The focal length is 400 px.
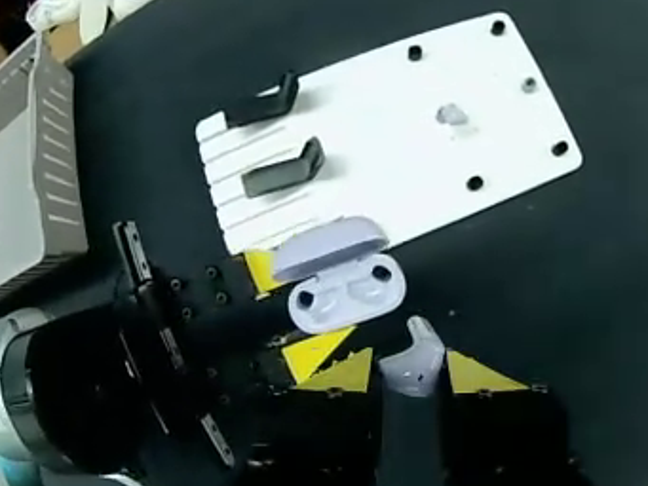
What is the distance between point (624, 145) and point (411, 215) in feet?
0.679

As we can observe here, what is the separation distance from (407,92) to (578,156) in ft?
0.505

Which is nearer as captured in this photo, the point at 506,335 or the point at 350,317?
the point at 350,317

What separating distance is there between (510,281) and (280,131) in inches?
8.74

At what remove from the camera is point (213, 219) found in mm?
336

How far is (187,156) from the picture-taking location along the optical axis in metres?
0.345

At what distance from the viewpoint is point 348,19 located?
0.324 metres

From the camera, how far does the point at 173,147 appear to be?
13.70 inches

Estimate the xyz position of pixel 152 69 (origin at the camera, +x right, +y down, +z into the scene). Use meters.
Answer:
(-0.185, -0.169, 0.360)

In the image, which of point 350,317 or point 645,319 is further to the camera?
point 645,319

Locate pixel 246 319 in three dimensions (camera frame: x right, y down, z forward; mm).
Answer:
(-36, 35, 180)

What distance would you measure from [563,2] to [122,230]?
0.413 m

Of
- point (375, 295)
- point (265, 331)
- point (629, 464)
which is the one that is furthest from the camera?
point (629, 464)

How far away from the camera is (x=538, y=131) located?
28.2 centimetres

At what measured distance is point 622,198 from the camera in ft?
0.896

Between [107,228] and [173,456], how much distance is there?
0.745 ft

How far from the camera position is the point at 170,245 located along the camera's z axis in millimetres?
343

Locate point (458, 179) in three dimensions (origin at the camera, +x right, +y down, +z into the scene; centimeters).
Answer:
(10.3, -4.9, 29.3)

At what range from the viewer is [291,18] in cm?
33.4

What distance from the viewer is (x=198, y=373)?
0.183 meters

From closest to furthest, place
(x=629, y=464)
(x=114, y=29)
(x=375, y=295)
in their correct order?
(x=375, y=295)
(x=629, y=464)
(x=114, y=29)

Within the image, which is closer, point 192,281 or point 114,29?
point 192,281

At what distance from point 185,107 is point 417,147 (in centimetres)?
21.8
